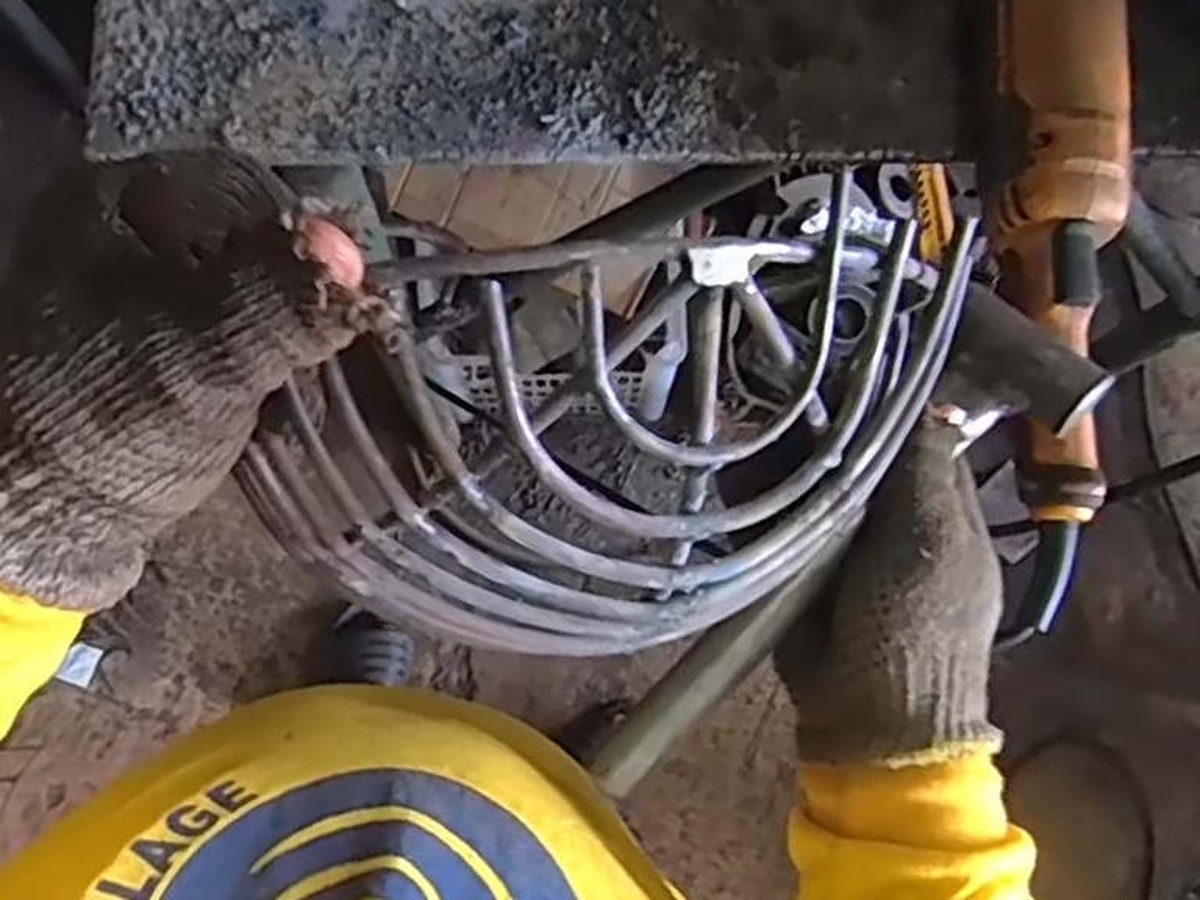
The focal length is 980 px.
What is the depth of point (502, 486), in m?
0.209
